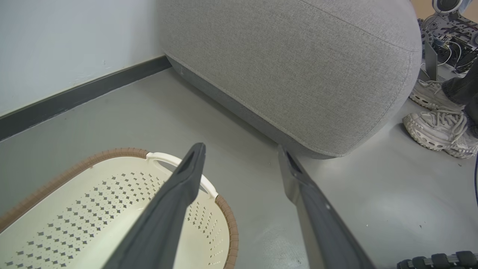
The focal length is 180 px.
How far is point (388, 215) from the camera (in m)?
0.45
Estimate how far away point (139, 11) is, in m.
0.45
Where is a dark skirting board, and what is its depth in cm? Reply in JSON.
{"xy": [74, 98], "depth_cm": 44.1}
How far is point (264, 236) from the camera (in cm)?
37.2
